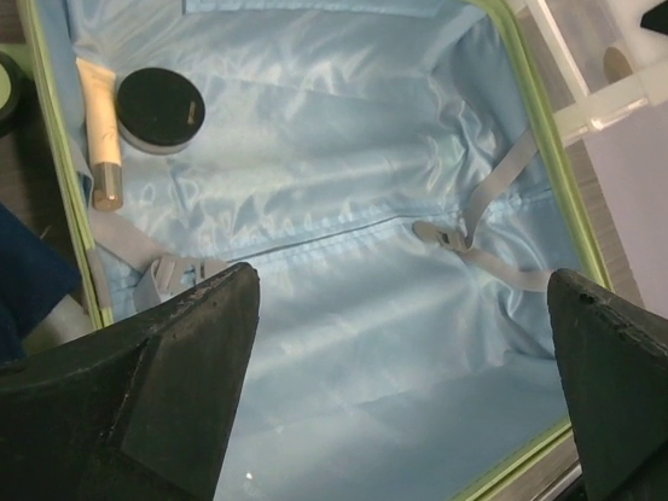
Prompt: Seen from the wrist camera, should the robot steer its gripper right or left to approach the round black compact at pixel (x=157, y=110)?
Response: Left

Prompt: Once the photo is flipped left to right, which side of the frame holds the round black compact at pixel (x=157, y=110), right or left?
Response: Right

